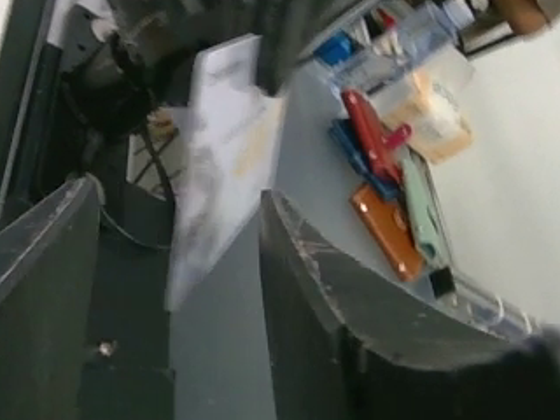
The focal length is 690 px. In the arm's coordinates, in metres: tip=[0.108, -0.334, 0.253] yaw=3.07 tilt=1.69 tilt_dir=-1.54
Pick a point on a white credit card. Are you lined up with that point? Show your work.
White credit card: at (233, 126)
Going straight down, the gripper lands at: (174, 200)
Offset right in the image ≈ 0.001 m
Offset up in the image ≈ 0.009 m
Image right, in the arm's axes = (cos(yaw), sin(yaw)) = (cos(3.07), sin(3.07)) = (-0.997, 0.072)
Image up, in the arm's axes = (-sin(yaw), cos(yaw)) = (-0.072, -0.997)
Move = offset right × image right + offset up × image up = 0.001 × (-0.997, 0.072) + 0.009 × (-0.072, -0.997) = (-0.002, -0.009) m
New position = tip + move = (0.108, -0.334) + (-0.002, -0.009) = (0.106, -0.343) m
Length of the move = √((-0.002)² + (-0.009)²) = 0.009 m
Lined up (within 0.02 m)? 0.009 < 0.02, so yes
